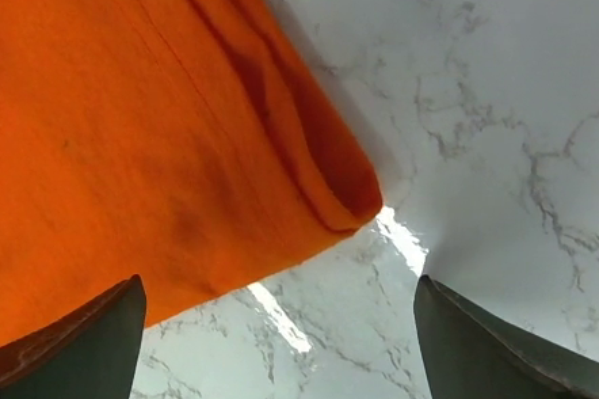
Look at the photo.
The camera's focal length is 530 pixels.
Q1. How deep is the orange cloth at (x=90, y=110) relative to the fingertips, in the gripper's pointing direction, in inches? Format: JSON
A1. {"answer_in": 2.2}

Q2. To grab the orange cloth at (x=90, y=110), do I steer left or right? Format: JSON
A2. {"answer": "left"}

